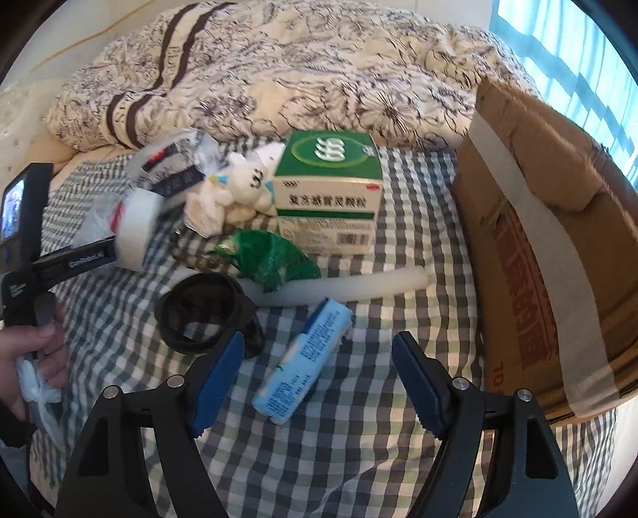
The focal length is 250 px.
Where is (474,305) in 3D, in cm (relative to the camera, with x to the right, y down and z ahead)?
(12.8, 3.1, 17.2)

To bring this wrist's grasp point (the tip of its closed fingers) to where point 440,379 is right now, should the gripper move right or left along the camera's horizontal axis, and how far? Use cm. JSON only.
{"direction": "right", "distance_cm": 4.2}

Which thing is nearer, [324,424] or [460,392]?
[460,392]

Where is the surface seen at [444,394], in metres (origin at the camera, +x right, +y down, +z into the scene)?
(0.042, 0.042, 0.067)

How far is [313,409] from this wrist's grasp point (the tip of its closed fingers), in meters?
0.055

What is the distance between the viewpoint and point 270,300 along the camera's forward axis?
18.3cm

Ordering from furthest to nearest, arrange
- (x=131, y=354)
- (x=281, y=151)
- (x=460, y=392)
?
(x=281, y=151) > (x=131, y=354) > (x=460, y=392)

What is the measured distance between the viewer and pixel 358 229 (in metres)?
0.187

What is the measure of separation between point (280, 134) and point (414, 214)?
21.7cm

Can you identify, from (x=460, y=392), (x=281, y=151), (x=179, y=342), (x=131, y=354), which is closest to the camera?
(x=460, y=392)

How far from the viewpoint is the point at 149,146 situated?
7.99 inches

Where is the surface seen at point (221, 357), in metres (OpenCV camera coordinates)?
(-0.035, 0.032, 0.079)

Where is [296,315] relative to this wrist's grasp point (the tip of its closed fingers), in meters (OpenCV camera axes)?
(-0.018, -0.001, 0.053)

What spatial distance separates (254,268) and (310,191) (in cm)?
6.9

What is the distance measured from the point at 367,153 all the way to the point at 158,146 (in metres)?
0.221

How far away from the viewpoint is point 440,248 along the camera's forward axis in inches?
8.16

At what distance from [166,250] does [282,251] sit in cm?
13.9

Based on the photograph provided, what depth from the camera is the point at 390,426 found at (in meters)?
0.132

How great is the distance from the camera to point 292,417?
13.7cm

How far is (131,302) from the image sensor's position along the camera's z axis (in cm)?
18.0

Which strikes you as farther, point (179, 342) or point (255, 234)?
point (255, 234)

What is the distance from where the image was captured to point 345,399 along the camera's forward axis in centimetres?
14.2

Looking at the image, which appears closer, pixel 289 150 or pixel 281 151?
pixel 289 150

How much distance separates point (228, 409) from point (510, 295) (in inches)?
8.16

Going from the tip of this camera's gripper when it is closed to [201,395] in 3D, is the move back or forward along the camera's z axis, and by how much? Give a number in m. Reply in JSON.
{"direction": "back", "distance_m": 0.068}

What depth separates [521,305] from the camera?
4.54 inches

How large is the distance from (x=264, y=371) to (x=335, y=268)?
0.100 meters
